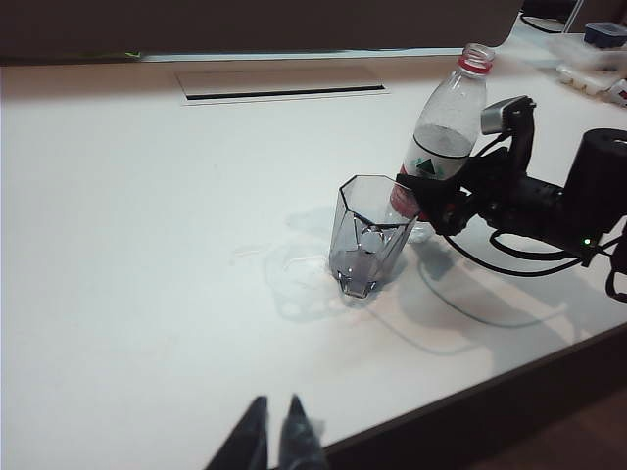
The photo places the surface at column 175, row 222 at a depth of 51 centimeters.
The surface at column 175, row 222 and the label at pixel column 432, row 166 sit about 29 centimeters from each other.
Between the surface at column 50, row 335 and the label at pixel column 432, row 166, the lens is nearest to the surface at column 50, row 335.
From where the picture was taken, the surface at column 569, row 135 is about 84 centimeters away.
